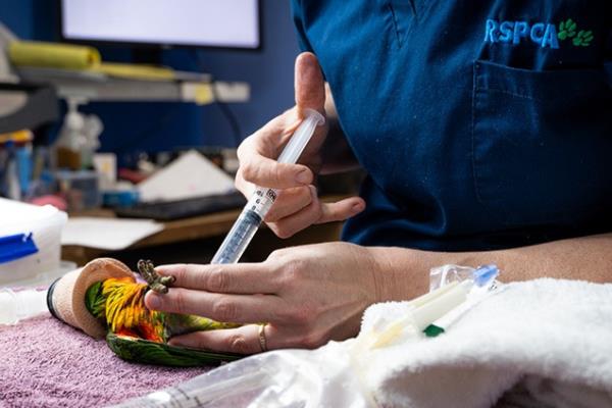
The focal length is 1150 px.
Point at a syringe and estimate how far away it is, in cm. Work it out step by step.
Pixel: (265, 195)
Endpoints: (222, 262), (316, 111)
Size in the image = √((316 - 222)² + (262 - 111)²) = 178 px
Actual size ≈ 13.0 cm
Depth = focal length × actual size / size in the image = 1150 × 13.0 / 178 = 84.0 cm
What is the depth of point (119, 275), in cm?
80.0
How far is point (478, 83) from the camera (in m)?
0.844
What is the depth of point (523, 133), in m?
0.830
